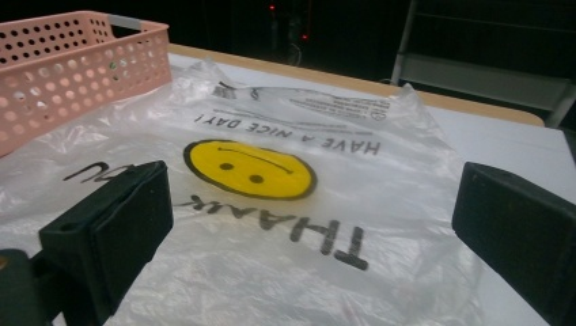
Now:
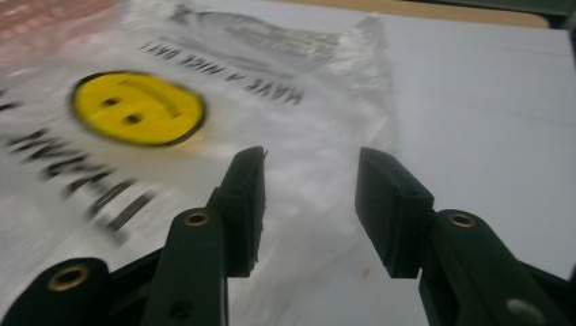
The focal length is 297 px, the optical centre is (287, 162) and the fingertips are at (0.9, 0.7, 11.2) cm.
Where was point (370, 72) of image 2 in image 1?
[422, 125]
